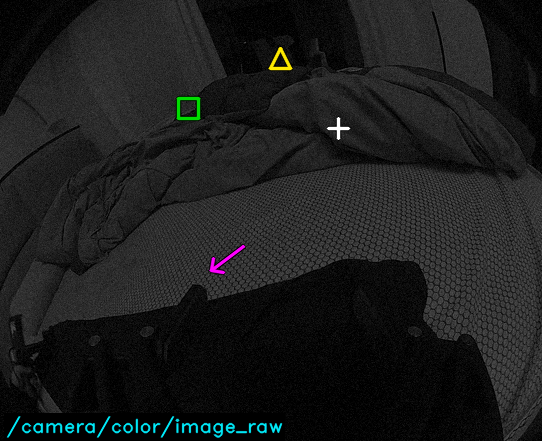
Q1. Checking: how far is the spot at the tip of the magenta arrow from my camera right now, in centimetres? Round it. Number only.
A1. 32

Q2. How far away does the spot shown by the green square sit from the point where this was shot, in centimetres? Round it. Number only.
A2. 132

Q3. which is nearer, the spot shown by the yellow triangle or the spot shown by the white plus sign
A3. spot shown by the white plus sign

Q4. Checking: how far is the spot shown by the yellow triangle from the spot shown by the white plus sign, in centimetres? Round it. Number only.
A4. 327

